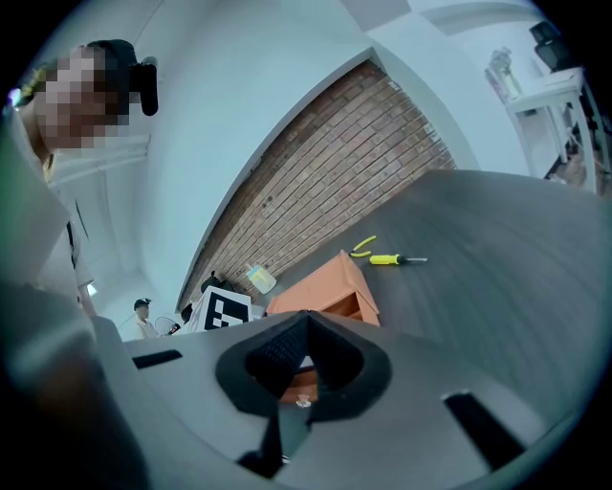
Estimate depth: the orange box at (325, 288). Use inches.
Roughly 10.7 in.
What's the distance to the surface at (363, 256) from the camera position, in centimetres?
Roughly 39.8 cm.
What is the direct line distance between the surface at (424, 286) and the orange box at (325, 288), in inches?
Roughly 6.8 in.
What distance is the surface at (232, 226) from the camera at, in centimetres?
Roughly 115.1 cm.
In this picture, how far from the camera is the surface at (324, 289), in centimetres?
Roughly 27.3 cm.
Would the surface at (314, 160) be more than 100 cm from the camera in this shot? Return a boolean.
False
